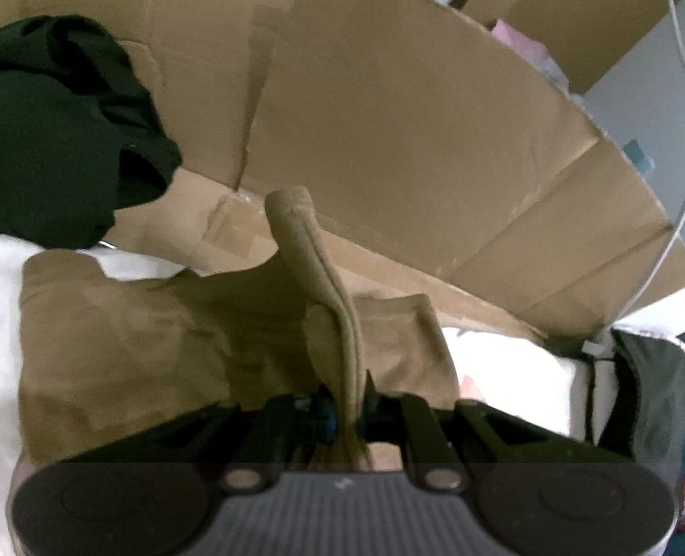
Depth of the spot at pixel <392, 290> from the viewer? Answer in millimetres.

Close to 308 millimetres.

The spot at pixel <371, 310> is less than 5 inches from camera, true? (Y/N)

N

